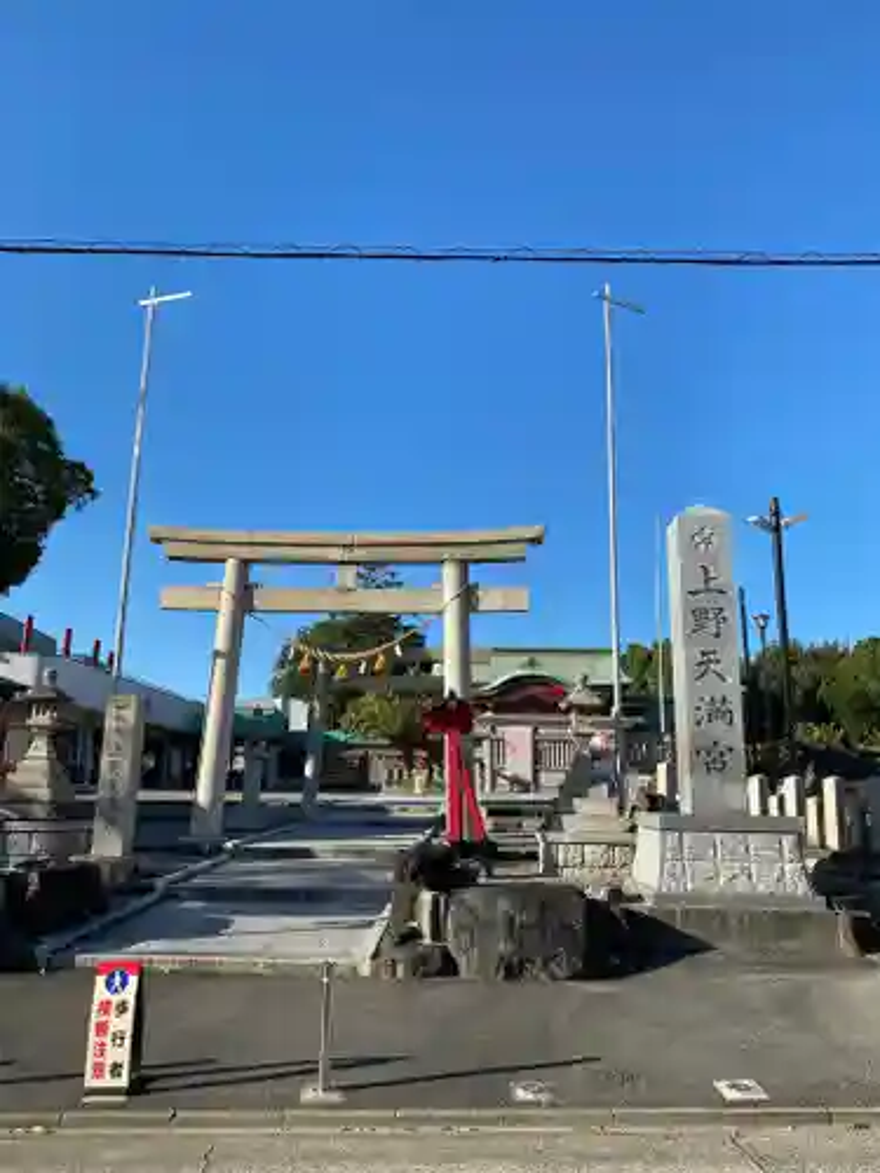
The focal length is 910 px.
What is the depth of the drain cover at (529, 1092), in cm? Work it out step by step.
Opposite edges: (509, 1094), (554, 1094)
Actual size ≈ 32.0 cm
Size in pixels = 554 − 509 = 45 px
Depth = focal length × actual size / size in pixels = 910 × 32.0 / 45 = 647.1 cm
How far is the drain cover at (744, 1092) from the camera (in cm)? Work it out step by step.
Opposite edges: (715, 1091), (765, 1091)
Actual size ≈ 36.2 cm
Size in pixels = 765 − 715 = 50 px
Depth = focal length × actual size / size in pixels = 910 × 36.2 / 50 = 658.8 cm
